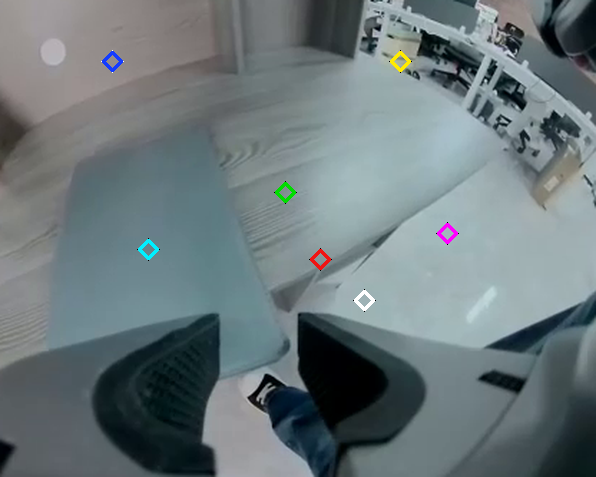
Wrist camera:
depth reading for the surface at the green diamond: 17cm.
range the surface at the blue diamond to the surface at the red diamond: 48cm.
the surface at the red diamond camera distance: 15cm.
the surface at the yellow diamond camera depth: 205cm.
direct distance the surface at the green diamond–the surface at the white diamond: 83cm.
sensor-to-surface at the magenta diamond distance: 111cm.
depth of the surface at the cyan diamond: 13cm.
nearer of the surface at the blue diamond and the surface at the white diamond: The surface at the blue diamond.
